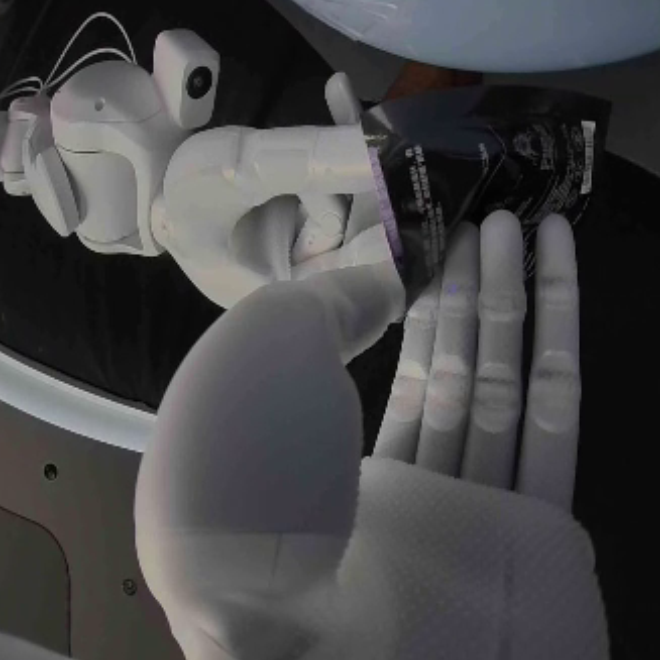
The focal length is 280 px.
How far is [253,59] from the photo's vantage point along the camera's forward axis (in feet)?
2.600

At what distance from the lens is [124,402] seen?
124.0cm

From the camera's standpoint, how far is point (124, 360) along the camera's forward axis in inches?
44.98

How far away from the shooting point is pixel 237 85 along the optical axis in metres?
0.826

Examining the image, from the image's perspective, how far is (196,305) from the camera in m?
1.178

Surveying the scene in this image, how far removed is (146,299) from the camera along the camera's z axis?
105.7 cm

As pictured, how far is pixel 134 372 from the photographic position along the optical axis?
3.934 feet

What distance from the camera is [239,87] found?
32.78 inches

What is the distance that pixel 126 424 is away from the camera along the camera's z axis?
1197 mm
